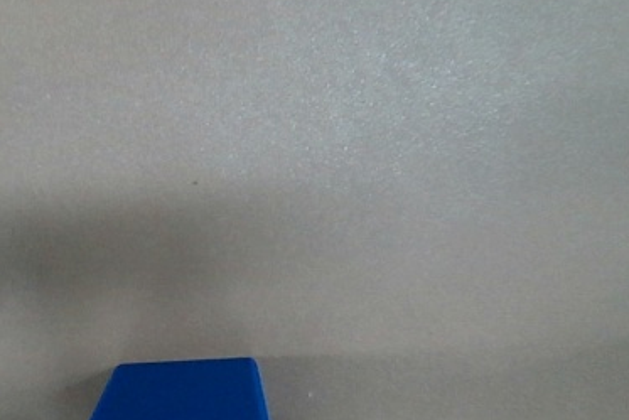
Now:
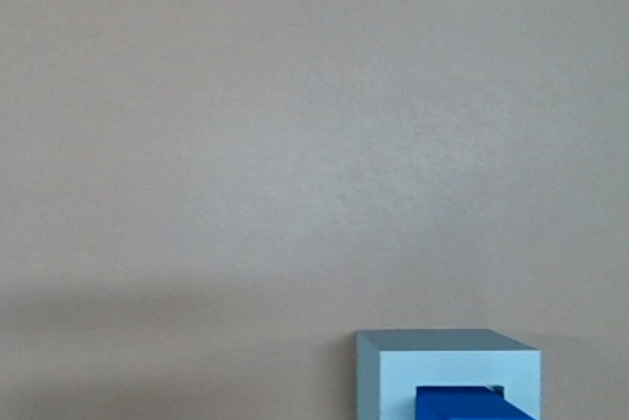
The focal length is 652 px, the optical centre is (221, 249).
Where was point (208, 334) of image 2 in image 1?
[474, 351]
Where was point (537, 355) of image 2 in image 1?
out of view
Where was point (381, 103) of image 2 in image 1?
out of view
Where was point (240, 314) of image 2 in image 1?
[540, 299]
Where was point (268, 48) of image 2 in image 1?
out of view
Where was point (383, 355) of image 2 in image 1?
out of view
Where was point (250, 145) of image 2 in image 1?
out of view
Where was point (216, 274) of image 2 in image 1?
[484, 218]
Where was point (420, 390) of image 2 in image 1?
out of view
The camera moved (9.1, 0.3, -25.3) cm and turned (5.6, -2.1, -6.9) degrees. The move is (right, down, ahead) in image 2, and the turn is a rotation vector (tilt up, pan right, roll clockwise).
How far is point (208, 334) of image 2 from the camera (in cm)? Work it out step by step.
Match in image 1: (474, 351)
Lens distortion: small
Without the rotation = (474, 351) rotated by (-5.6, 2.1, 6.9) degrees = (489, 452)
Parallax in x = 489 − 208 = 281 px
Pixels from centre = 489 − 221 = 268 px
Depth = (focal length × move right − pixels from centre × move ahead) ÷ parallax = (652 × 9.1 − 268 × (-25.3)) ÷ 281 = (5933.2 − (-6780.4)) ÷ 281 = 12713.6 ÷ 281 = 45.2 cm
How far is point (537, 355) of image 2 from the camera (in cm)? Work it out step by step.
Match in image 1: out of view, so can't triangulate
Depth by eye ≈ 36.7 cm
